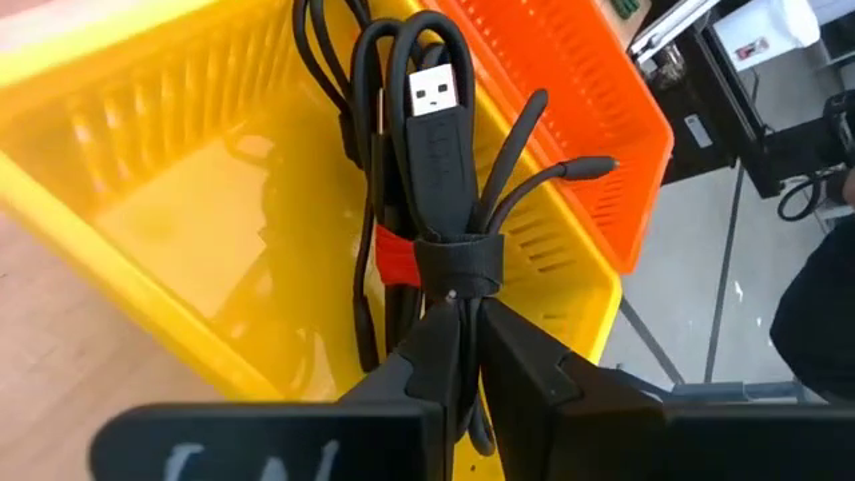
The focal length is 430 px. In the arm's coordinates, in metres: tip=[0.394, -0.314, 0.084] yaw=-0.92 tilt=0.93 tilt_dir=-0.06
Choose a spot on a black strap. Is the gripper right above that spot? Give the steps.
Black strap: pixel (454, 274)
Where the gripper would land: (334, 339)
Error right in the image ≈ -0.014 m (as if seen from straight overhead; perspective puts the point's pixel right of the landing spot)
Error up in the image ≈ 0.008 m
Image right, in the arm's axes = (cos(yaw), sin(yaw)) = (cos(-0.92), sin(-0.92)) = (0.606, -0.796)
Image up, in the arm's axes = (-sin(yaw), cos(yaw)) = (0.796, 0.606)
Move = error right × image right + error up × image up = -0.014 × (0.606, -0.796) + 0.008 × (0.796, 0.606) = (-0.002, 0.016) m
Goal = tip + move = (0.394, -0.314) + (-0.002, 0.016) = (0.392, -0.298) m
Length of the move = √((-0.002)² + 0.016²) = 0.016 m
Lined up (within 0.02 m)? 0.016 < 0.02, so yes
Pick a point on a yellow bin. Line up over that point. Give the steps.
Yellow bin: pixel (175, 201)
Where the gripper would land: (334, 339)
Error right in the image ≈ -0.059 m
Error up in the image ≈ 0.040 m
Image right, in the arm's axes = (cos(yaw), sin(yaw)) = (cos(-0.92), sin(-0.92)) = (0.606, -0.796)
Image up, in the arm's axes = (-sin(yaw), cos(yaw)) = (0.796, 0.606)
Move = error right × image right + error up × image up = -0.059 × (0.606, -0.796) + 0.040 × (0.796, 0.606) = (-0.004, 0.071) m
Goal = tip + move = (0.394, -0.314) + (-0.004, 0.071) = (0.390, -0.243) m
Length of the move = √((-0.004)² + 0.071²) = 0.071 m
Lined up before moving (within 0.02 m)? 0.071 ≥ 0.02, so no
